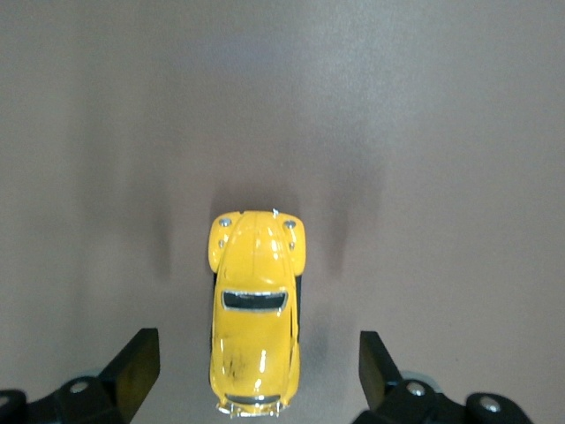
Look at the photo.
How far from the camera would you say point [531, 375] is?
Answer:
19.6 cm
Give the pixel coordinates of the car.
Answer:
[255, 309]
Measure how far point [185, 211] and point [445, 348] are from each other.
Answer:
16.2 cm
